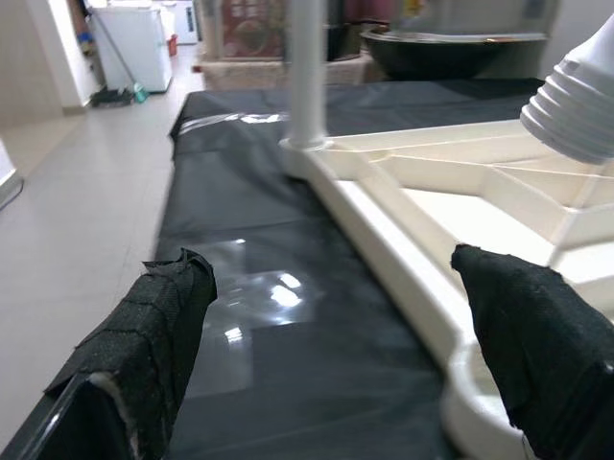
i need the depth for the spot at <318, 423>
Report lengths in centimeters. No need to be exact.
approximately 21 centimeters
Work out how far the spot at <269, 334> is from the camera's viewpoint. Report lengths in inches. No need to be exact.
approximately 10 inches
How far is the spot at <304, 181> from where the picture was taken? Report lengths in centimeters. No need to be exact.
approximately 46 centimeters
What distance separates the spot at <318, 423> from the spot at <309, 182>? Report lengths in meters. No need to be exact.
approximately 0.29 meters
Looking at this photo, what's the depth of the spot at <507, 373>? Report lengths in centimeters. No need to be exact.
approximately 8 centimeters
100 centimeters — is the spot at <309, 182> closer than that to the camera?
yes
